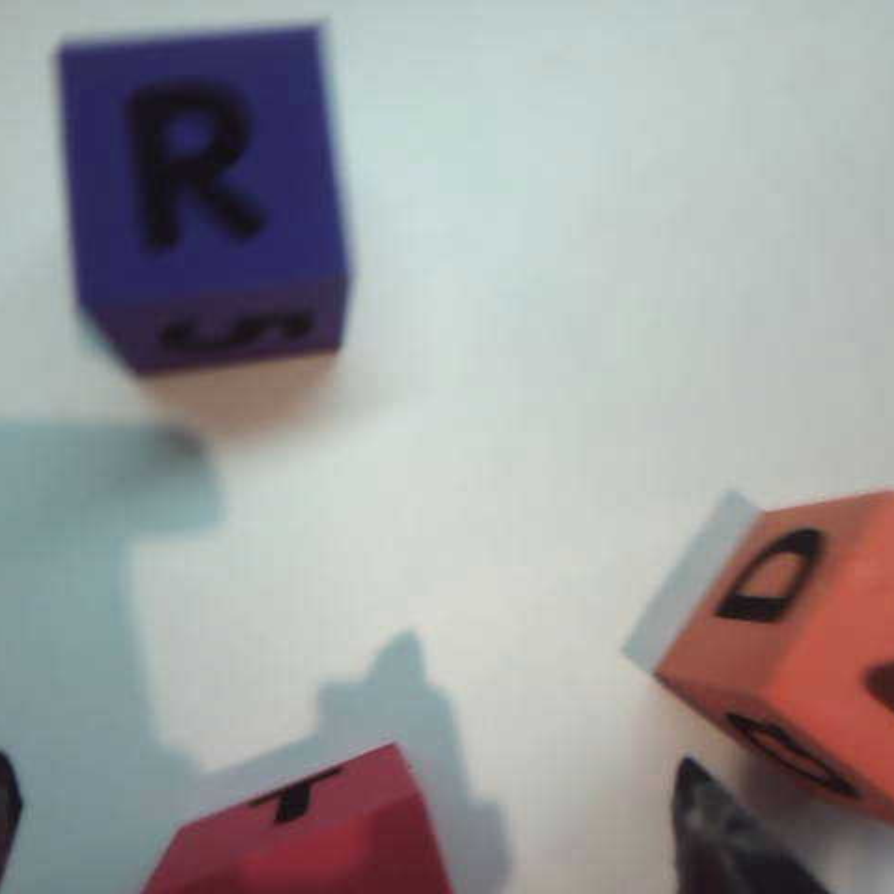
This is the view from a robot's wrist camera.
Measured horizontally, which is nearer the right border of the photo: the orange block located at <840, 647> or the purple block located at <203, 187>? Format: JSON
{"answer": "the orange block"}

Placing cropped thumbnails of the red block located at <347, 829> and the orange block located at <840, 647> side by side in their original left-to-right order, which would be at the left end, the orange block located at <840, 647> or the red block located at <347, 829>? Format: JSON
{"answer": "the red block"}

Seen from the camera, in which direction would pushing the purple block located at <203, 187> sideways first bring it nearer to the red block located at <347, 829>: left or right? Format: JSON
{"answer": "right"}

